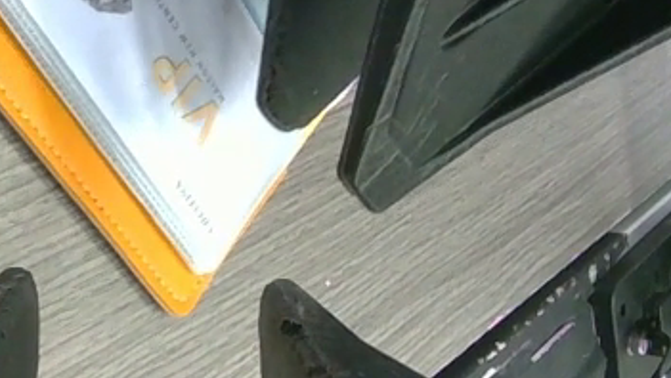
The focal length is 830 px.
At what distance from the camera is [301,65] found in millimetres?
195

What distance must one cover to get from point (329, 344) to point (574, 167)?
315 millimetres

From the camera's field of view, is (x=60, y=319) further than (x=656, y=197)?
No

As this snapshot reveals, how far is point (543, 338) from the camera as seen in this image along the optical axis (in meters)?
0.39

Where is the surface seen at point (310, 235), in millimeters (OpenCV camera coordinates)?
(-9, 15, 264)

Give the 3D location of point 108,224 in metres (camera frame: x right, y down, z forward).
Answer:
(-0.055, 0.009, 0.195)

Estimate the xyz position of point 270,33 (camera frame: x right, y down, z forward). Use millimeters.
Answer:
(-16, -36, 192)

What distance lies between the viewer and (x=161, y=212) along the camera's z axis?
0.665ft

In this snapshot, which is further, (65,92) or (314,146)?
(314,146)

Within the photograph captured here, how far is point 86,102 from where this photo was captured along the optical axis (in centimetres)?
18.4

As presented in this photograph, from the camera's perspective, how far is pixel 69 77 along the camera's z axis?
180 millimetres

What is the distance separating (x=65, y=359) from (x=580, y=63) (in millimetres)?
132

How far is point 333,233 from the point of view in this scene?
10.69 inches

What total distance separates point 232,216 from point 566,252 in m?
0.22

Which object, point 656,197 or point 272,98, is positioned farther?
point 656,197

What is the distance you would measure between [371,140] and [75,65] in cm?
7.0

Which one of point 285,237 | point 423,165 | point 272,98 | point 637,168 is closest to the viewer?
point 423,165

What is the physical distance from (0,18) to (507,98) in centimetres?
10.7

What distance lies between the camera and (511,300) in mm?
364

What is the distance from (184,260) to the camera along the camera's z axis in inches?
8.34

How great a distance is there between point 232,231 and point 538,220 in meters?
0.19

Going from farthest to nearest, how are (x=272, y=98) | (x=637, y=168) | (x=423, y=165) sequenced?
(x=637, y=168)
(x=272, y=98)
(x=423, y=165)

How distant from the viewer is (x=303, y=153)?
0.849 ft
